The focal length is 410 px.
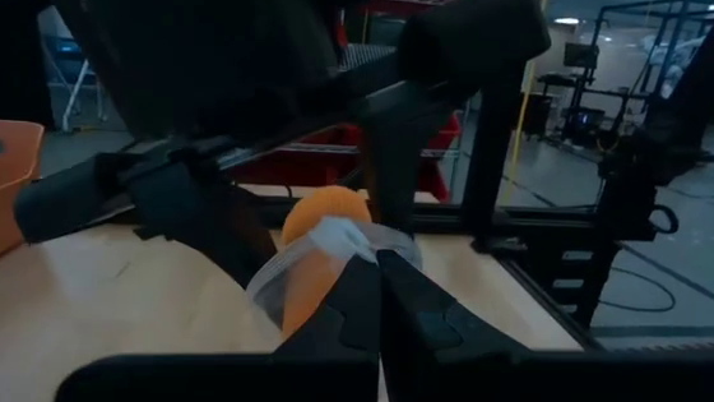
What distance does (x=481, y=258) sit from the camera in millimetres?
521

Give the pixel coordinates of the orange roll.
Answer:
(327, 204)

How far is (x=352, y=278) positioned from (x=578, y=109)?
566.9 centimetres

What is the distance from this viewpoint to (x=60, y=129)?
3768mm

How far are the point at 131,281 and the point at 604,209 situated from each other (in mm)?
653

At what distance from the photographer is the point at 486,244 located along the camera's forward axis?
21.55 inches

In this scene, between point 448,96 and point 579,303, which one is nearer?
point 448,96

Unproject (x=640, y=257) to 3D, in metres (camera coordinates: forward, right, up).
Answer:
(2.590, 1.738, -0.344)

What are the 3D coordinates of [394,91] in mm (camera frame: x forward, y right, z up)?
(149, 13, 39)

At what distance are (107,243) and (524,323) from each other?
44.8 centimetres

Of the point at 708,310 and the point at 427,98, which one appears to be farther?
the point at 708,310

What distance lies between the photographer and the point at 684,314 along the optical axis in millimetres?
2017

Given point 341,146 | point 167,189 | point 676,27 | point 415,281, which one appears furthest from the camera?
point 676,27

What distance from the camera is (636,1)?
454.8 cm

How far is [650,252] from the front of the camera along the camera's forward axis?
2.703 metres

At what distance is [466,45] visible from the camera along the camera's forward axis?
131 millimetres

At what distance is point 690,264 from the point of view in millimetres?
2588

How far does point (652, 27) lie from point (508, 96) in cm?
519.1
